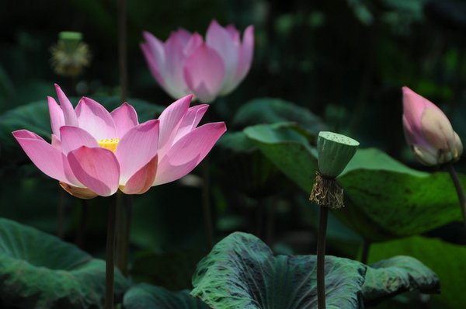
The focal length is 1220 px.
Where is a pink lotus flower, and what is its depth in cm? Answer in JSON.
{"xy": [119, 146], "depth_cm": 133.4}
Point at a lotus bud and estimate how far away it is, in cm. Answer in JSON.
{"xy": [429, 131], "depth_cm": 149.9}
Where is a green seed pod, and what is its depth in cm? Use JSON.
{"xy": [334, 153], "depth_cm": 126.5}
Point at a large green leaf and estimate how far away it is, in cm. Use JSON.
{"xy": [276, 114], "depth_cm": 217.6}
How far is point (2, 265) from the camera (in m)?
1.456
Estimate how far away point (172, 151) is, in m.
1.346
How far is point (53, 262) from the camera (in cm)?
162.2
